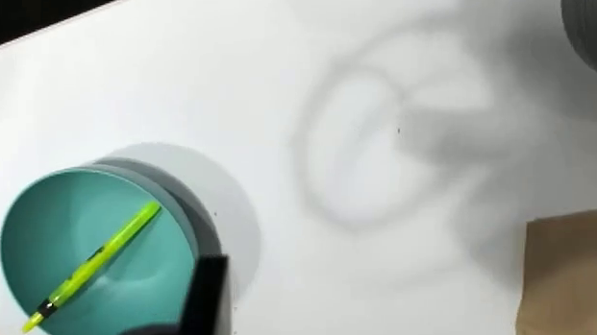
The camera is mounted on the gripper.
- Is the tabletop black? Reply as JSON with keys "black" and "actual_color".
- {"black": false, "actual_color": "white"}
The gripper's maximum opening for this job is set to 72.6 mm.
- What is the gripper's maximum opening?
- The gripper's maximum opening is set to 72.6 mm.
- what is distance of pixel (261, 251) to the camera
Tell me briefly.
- Its depth is about 62.4 cm.
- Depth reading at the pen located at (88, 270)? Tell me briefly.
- That's 61.4 cm.
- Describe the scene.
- A teal bowl with a bright yellow-green pen or marker resting in it sits on a white surface. A brown, cardboard-like item is at the right edge, and a grey rounded object is partly visible at the upper right. Soft shadows fall across the surface, and dark parts, probably the gripper's, show near the bowl.
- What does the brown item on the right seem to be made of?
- It seems to be made of cardboard or brown paper.
